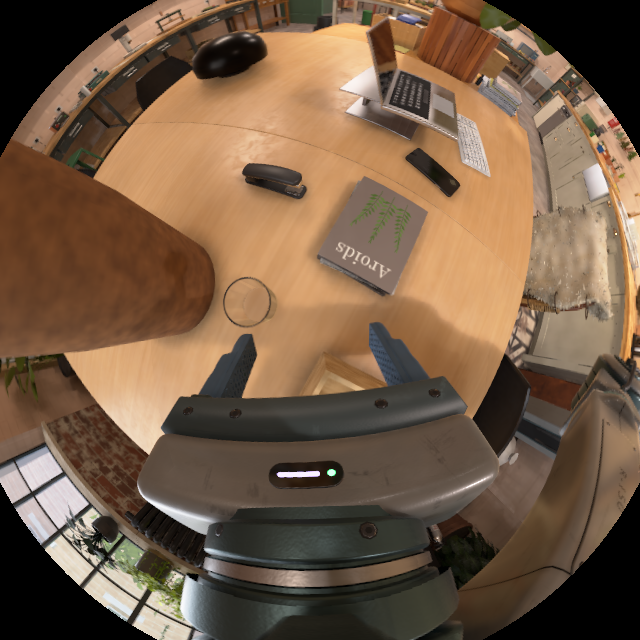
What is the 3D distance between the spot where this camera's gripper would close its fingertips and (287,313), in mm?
258

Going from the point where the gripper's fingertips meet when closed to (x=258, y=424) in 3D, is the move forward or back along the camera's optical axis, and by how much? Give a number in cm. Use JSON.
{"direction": "back", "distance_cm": 10.1}

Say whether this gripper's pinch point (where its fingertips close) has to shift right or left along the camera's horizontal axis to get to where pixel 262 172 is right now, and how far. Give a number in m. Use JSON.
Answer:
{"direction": "left", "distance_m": 0.109}

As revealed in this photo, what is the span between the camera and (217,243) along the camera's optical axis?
0.41 m

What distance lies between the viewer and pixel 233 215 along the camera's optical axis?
1.342 feet

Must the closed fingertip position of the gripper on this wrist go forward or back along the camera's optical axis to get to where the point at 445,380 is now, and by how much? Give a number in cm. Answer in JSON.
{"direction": "back", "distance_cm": 9.1}

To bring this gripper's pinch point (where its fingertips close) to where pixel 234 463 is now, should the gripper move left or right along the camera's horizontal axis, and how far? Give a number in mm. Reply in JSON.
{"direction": "left", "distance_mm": 17}

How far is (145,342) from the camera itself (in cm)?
41.2

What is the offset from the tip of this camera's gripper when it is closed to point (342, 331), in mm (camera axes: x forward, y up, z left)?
(252, -7, -50)

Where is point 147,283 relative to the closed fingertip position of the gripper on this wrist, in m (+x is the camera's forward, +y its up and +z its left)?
(0.046, 0.061, 0.211)

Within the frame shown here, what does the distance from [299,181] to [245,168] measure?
0.13 metres

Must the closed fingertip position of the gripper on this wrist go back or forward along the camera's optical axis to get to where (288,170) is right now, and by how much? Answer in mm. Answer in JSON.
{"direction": "forward", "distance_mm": 187}

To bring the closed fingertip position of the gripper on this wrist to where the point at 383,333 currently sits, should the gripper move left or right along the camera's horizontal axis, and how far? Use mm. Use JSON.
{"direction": "right", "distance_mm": 49}

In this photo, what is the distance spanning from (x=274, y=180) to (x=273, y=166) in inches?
1.35

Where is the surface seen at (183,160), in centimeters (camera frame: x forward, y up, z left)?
(40.4, 44.9, 38.4)

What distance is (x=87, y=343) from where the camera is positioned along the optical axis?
0.479 feet

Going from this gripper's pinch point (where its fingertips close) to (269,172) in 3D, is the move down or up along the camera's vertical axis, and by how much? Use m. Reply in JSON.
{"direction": "up", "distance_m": 0.307}

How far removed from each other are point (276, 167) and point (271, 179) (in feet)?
0.09

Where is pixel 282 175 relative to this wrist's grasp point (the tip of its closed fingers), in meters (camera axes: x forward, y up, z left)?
(0.187, 0.295, 0.066)

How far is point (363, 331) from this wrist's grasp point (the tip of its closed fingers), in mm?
268
